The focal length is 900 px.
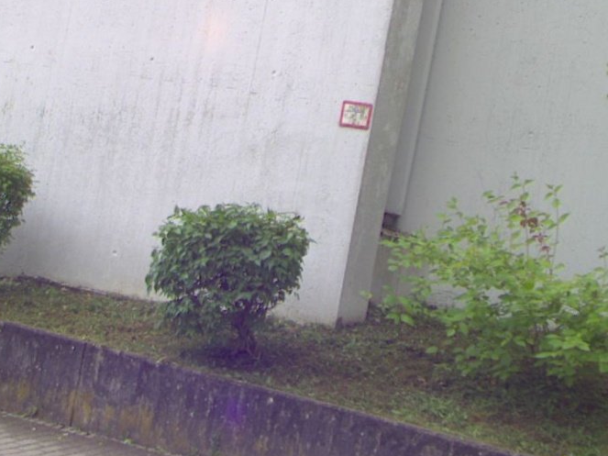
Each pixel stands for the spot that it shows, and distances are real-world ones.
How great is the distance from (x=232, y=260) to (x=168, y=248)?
63 cm

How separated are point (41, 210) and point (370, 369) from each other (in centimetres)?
363

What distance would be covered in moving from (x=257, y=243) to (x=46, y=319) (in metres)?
2.09

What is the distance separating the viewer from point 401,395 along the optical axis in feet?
20.9

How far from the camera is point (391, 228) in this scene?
873cm

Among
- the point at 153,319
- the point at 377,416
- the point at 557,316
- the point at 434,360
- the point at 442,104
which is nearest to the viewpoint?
the point at 377,416

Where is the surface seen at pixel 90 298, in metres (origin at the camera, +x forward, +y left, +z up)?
(7.94, 1.91, -0.61)

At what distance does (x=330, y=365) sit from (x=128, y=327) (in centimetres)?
168

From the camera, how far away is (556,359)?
7.04 metres

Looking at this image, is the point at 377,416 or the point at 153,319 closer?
the point at 377,416

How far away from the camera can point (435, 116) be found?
28.9 feet

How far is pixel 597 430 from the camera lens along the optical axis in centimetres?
615

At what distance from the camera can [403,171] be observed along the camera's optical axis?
8.53 metres

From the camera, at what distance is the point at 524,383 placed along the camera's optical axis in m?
6.69

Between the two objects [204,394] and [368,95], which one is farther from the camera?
[368,95]

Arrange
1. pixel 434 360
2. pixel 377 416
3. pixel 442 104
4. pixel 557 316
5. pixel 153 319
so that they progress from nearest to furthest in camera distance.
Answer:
1. pixel 377 416
2. pixel 557 316
3. pixel 434 360
4. pixel 153 319
5. pixel 442 104

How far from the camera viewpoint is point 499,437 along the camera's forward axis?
5919mm

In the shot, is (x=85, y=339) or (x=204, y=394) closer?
(x=204, y=394)

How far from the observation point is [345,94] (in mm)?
7693

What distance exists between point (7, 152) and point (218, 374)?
353 centimetres

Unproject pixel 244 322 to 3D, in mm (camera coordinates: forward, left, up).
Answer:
(6633, 445, -666)

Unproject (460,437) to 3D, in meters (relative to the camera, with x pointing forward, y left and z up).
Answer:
(5.73, -0.95, -1.25)

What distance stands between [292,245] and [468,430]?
167 centimetres
